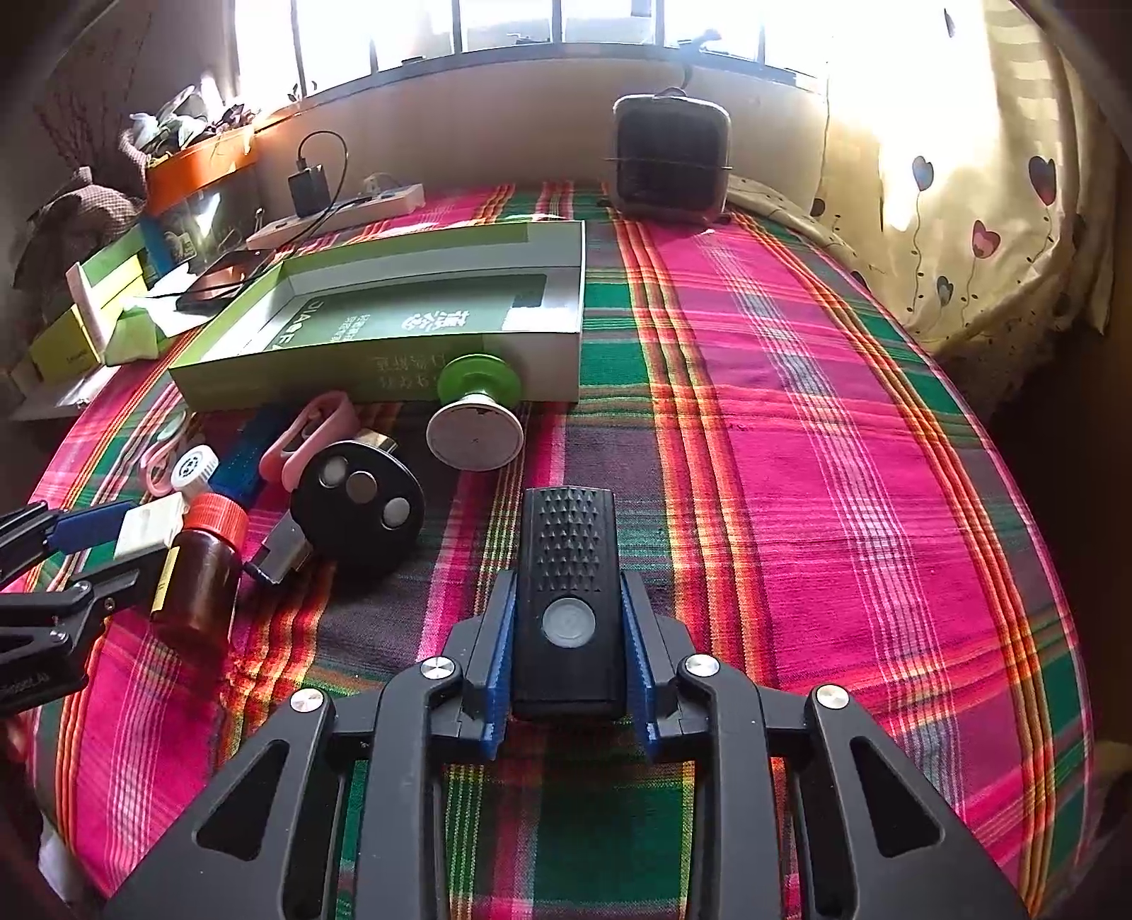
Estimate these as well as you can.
<question>To bring the brown bottle @ (x=198, y=589) to the middle of the view, should the image content be dragged left or right?</question>
<answer>right</answer>
<question>If this photo were flipped left to right, would the brown bottle @ (x=198, y=589) appear to the left or right of the black remote?</question>
<answer>right</answer>
<question>Comparing closeness to the camera, which of these claims is a mistake: the green-and-white spool is nearer or the black remote is nearer?</question>
<answer>the green-and-white spool is nearer</answer>
<question>Suppose one were moved onto the camera's line of sight to the other, both keeping their distances. Which of the green-and-white spool or the black remote would do the blocking?</question>
<answer>the black remote</answer>
